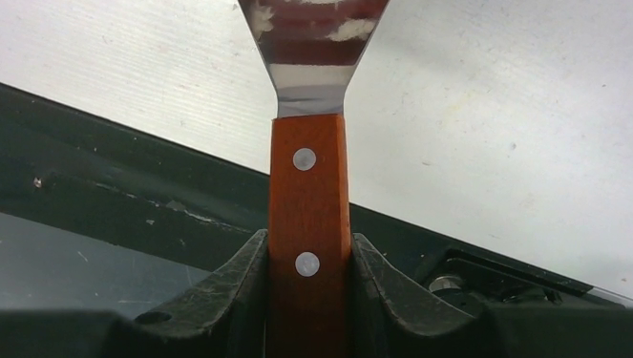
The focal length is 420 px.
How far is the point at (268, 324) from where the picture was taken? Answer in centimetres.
11.1
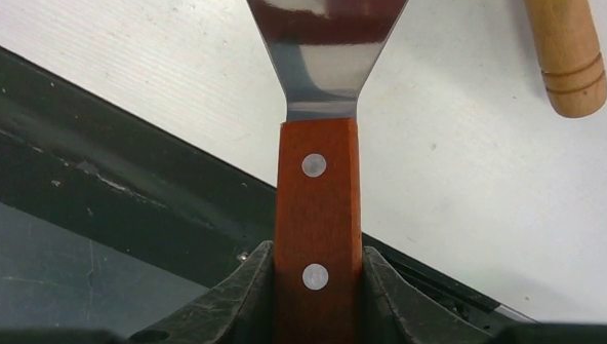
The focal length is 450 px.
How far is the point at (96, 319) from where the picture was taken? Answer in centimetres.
45.0
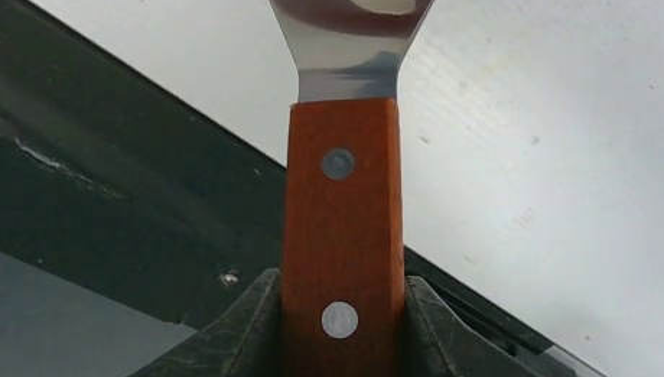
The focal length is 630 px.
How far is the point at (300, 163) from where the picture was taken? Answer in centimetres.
12.9
